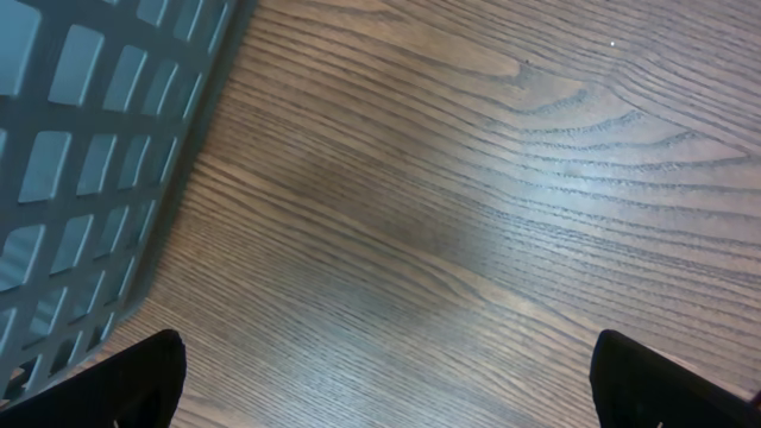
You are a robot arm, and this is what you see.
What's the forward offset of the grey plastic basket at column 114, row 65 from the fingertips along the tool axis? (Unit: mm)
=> Approximately 83 mm.
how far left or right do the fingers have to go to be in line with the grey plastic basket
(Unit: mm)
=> 100 mm left.
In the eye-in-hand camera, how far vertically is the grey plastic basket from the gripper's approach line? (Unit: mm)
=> About 59 mm up.
